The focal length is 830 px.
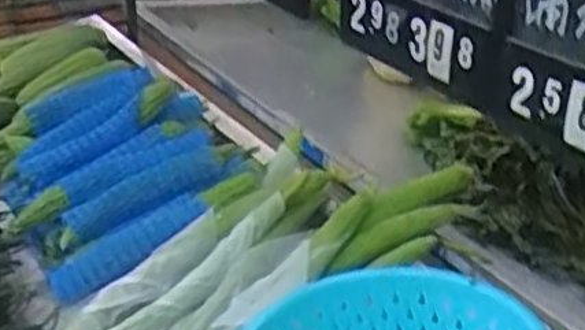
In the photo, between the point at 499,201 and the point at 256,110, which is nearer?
the point at 499,201

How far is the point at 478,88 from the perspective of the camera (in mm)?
1002

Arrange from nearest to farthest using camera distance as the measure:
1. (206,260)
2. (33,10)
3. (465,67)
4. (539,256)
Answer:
(465,67) < (206,260) < (539,256) < (33,10)

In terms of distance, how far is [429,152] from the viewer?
1555 mm

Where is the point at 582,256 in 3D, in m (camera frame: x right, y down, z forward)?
(0.445, 0.141, 1.249)

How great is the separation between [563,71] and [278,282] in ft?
1.442

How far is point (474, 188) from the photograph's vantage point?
130.0 cm

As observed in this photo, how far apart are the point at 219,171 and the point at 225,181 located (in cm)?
3.6

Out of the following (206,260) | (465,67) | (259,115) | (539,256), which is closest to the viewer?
(465,67)

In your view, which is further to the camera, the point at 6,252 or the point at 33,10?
the point at 33,10

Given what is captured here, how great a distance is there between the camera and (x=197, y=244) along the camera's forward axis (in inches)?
44.78

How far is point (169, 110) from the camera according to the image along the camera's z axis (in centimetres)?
139.8

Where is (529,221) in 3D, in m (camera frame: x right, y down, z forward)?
(0.375, 0.089, 1.295)

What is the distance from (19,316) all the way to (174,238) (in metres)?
0.229

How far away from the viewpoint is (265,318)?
870 millimetres

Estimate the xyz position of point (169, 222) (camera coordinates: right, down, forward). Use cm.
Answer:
(-17.2, 8.1, 116.7)

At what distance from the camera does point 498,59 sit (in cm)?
95.3

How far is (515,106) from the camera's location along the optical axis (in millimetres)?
941

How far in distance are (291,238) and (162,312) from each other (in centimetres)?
19.6

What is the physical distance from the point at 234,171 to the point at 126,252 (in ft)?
0.695

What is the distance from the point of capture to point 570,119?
0.874 m

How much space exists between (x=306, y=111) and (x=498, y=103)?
0.822 m

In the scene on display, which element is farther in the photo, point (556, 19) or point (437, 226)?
point (437, 226)
